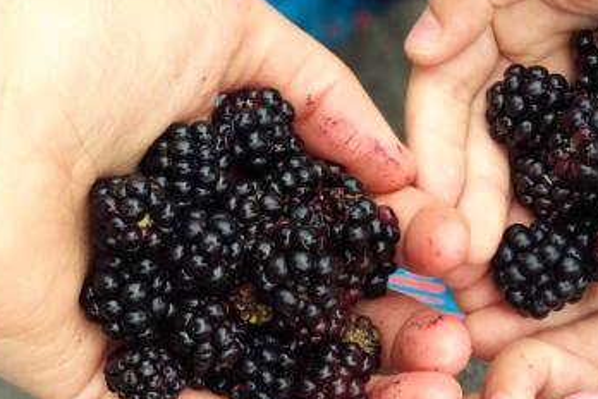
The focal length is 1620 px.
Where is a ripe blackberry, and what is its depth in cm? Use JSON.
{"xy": [299, 277], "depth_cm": 35.1}
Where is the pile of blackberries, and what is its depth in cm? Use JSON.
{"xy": [239, 269], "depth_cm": 36.3}
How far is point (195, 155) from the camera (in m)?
0.362
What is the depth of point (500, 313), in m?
0.403
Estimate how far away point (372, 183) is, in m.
0.389
